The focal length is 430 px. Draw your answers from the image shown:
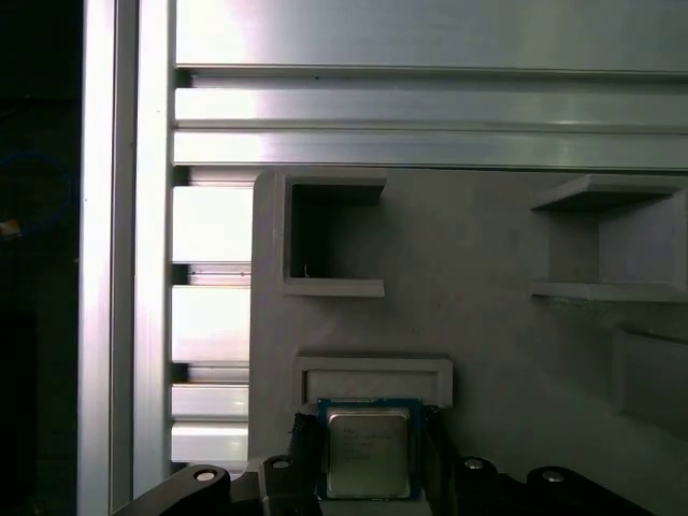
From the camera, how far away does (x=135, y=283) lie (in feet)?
0.563

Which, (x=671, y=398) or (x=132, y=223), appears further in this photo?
(x=132, y=223)

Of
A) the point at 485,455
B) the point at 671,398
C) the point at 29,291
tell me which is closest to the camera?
the point at 671,398

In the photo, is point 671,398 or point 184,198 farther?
point 184,198

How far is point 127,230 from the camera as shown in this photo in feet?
0.568

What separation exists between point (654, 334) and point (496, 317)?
6.0cm

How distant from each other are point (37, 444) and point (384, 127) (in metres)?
1.215

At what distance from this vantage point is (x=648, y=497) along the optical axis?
165 mm

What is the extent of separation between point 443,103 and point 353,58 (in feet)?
0.135

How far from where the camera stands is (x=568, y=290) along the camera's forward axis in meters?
0.137

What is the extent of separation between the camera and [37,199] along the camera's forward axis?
3.317 ft

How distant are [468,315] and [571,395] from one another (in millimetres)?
51

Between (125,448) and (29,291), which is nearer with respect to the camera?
(125,448)

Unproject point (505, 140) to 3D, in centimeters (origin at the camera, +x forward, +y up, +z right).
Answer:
(17.3, 5.0, 6.6)

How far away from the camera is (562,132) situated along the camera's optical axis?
0.568ft

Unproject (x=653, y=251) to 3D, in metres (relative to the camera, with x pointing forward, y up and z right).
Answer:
(0.136, 0.004, 0.100)

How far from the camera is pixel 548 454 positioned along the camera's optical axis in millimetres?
165

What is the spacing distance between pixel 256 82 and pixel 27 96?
115.5 centimetres

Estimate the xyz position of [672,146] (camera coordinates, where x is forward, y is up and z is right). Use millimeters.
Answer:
(173, 48, 135)

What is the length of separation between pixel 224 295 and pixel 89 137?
0.276 ft

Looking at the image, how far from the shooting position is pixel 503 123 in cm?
17.3

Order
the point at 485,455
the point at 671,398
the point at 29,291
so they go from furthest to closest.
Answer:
the point at 29,291
the point at 485,455
the point at 671,398

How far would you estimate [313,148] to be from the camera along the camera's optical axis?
0.172 m
